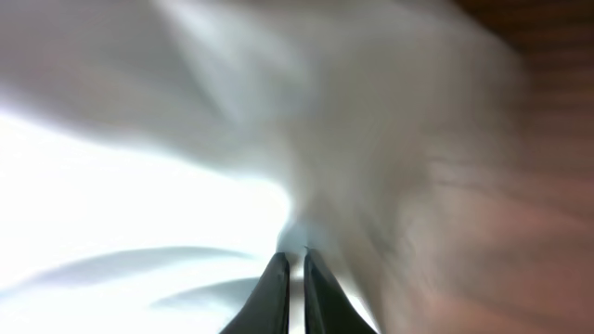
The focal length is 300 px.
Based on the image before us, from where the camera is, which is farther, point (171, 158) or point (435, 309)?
point (435, 309)

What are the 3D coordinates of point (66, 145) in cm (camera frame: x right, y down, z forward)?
(-8.6, -0.8, 11.2)

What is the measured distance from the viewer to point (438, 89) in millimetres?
85

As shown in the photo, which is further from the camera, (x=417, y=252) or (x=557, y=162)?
(x=417, y=252)

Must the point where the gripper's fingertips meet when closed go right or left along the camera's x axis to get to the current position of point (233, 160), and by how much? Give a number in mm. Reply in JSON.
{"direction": "left", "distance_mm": 22}

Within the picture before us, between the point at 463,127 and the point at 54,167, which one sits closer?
the point at 463,127

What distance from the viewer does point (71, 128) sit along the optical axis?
10.9 centimetres

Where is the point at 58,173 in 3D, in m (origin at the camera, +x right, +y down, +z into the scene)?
(-0.093, 0.003, 0.117)

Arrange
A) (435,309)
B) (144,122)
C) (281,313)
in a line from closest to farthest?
(281,313), (144,122), (435,309)

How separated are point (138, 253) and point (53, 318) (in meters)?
0.072

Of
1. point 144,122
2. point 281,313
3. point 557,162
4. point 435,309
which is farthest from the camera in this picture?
point 435,309

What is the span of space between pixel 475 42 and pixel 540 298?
98mm

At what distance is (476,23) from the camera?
0.074 m

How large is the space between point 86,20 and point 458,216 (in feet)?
0.452

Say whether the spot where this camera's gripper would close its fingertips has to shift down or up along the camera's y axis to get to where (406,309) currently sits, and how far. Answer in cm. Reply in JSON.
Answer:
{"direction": "down", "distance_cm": 3.0}

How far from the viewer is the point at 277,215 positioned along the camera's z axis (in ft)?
0.384

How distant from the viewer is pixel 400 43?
8.1 cm

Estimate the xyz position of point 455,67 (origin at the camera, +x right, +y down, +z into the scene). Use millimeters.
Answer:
(43, -26, 80)

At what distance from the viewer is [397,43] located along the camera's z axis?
8.2cm

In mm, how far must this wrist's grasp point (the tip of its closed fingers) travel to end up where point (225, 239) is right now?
41

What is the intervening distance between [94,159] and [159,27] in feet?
0.187

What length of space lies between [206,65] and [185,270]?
0.292 feet

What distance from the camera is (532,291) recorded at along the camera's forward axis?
110 millimetres

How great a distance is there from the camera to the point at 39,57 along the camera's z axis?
0.099 meters

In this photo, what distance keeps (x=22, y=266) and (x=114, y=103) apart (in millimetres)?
101

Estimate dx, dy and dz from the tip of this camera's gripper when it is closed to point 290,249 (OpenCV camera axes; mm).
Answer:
(-1, -1, 28)

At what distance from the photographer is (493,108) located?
82mm
